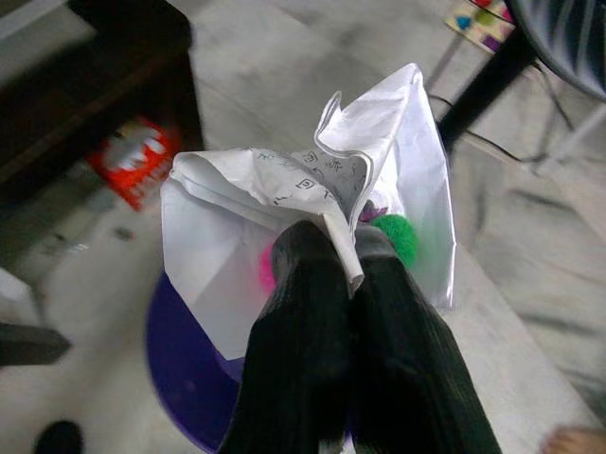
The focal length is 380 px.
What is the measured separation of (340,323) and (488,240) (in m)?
0.87

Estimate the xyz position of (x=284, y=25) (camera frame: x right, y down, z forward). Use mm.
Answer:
(-36, -472, 896)

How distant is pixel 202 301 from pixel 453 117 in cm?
42.5

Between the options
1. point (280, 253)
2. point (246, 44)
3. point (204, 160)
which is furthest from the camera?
point (246, 44)

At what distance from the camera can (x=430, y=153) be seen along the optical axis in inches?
5.03

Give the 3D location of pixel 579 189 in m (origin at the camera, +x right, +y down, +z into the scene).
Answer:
(0.663, -0.091, 0.912)

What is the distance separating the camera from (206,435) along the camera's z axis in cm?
38.5

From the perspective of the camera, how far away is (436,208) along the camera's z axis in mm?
125

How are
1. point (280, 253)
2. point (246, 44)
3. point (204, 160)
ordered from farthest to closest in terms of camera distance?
point (246, 44) → point (204, 160) → point (280, 253)

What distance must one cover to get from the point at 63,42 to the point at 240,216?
0.30 metres

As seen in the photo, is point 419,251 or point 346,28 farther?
point 346,28

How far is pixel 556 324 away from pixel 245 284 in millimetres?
907

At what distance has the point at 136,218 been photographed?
0.74 meters

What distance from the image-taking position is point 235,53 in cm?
85.7

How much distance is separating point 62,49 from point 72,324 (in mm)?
502

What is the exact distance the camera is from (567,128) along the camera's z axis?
3.145ft

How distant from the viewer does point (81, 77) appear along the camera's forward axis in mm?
313

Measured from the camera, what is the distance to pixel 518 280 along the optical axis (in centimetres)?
82.5

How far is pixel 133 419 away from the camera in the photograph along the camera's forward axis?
0.63m

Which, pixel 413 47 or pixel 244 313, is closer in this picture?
pixel 244 313

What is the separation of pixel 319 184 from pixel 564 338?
0.93 metres

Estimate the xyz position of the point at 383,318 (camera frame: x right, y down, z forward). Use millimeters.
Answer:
(13, 14, 62)
